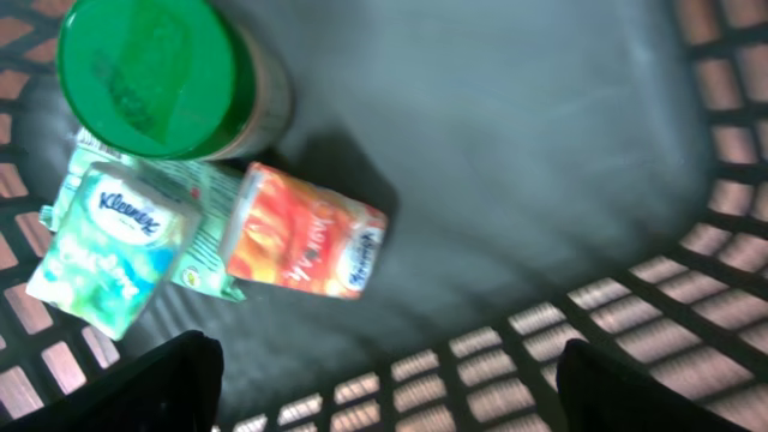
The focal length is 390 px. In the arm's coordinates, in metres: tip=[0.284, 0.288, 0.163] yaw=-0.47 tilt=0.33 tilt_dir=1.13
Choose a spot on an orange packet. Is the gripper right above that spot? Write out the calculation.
Orange packet: pixel (305, 234)
Where the gripper would land: (385, 242)
Gap right in the picture ≈ -0.039 m
Gap up in the picture ≈ 0.013 m
Picture right, in the arm's axes = (cos(yaw), sin(yaw)) = (cos(-0.47), sin(-0.47)) = (0.892, -0.453)
Picture up, in the arm's axes = (-sin(yaw), cos(yaw)) = (0.453, 0.892)
Move = gap right · picture right + gap up · picture up = -0.039 · (0.892, -0.453) + 0.013 · (0.453, 0.892) = (-0.029, 0.029) m
Target = tip + move = (0.284, 0.288) + (-0.029, 0.029) = (0.255, 0.317) m
Distance to move = √((-0.029)² + 0.029²) = 0.041 m
Lined up (within 0.02 m)? 0.041 ≥ 0.02, so no
